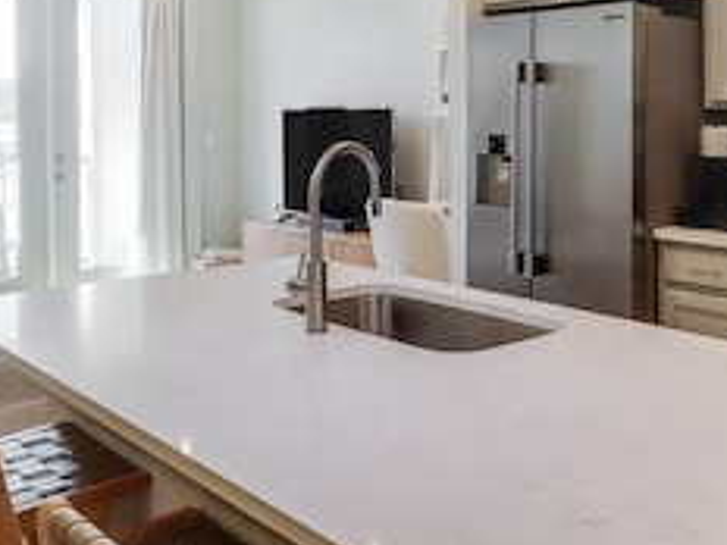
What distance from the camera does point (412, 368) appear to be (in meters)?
1.67

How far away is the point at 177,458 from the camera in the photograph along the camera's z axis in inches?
52.5

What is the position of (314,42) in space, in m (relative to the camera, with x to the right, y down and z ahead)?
(-0.31, -1.54, 6.18)

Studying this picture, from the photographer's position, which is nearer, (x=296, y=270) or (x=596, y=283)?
(x=296, y=270)

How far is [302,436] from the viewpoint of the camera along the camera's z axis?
135cm

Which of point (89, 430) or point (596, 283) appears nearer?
point (89, 430)

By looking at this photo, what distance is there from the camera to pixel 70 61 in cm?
635

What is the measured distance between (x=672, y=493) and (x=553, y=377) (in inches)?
19.3

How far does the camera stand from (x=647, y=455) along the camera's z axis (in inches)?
48.4

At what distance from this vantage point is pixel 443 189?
5325mm

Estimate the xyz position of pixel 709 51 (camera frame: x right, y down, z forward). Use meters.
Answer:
(1.35, -0.85, 3.45)

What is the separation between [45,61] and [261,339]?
16.2ft

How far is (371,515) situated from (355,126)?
474 centimetres

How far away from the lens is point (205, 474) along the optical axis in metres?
1.28

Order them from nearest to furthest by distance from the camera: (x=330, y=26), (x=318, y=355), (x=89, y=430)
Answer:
(x=318, y=355)
(x=89, y=430)
(x=330, y=26)

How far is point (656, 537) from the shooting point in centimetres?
100

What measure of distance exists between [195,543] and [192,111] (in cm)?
544

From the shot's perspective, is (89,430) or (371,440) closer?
(371,440)

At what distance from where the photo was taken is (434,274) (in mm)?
4256

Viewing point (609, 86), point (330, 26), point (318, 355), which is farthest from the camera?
point (330, 26)

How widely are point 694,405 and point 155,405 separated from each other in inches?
32.1

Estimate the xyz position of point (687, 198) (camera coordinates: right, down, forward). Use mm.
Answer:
(1238, -282, 3464)

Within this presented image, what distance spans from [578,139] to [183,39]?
4.00m
